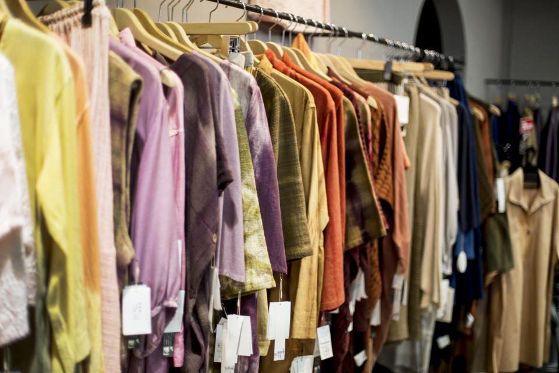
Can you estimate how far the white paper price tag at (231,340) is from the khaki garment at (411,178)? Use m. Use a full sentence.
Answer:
The white paper price tag at (231,340) lies at a distance from the khaki garment at (411,178) of about 1.06 m.
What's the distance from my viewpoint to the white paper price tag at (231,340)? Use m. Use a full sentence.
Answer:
The white paper price tag at (231,340) lies at roughly 1.95 m from the camera.
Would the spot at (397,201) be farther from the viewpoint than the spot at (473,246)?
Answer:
Nope.
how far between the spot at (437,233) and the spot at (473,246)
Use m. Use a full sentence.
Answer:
Measured in 3D, the distance from the spot at (437,233) to the spot at (473,246) is 0.27 m.
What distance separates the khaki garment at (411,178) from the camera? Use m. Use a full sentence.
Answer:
The khaki garment at (411,178) appears at a camera distance of 2.80 m.
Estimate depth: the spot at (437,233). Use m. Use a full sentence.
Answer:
The distance between the lens and the spot at (437,233) is 2.77 m.
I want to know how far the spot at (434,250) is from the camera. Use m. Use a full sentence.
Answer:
From the lens, the spot at (434,250) is about 2.79 m away.
